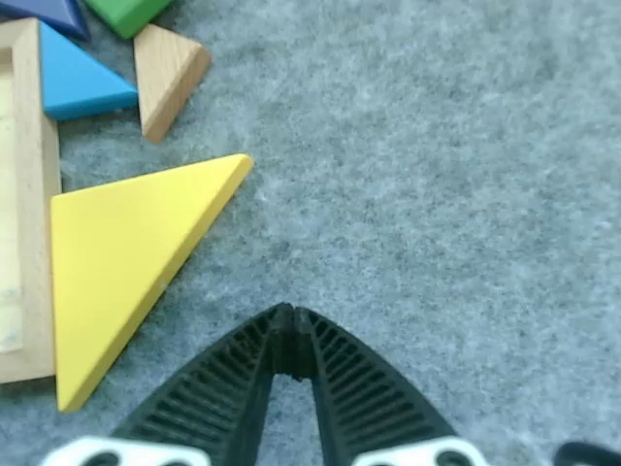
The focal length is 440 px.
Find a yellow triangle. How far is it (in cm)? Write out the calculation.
Location: (122, 252)
Edges: (50, 209), (164, 290)
Size in the image = √((164 - 50)² + (290 - 209)²) = 140 px
True size ≈ 4.5 cm
Distance from the camera = focal length · true size / size in the image = 440 · 4.5 / 140 = 14.1 cm
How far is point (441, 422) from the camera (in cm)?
8.5
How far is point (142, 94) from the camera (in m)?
0.141
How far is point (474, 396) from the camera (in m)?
0.127
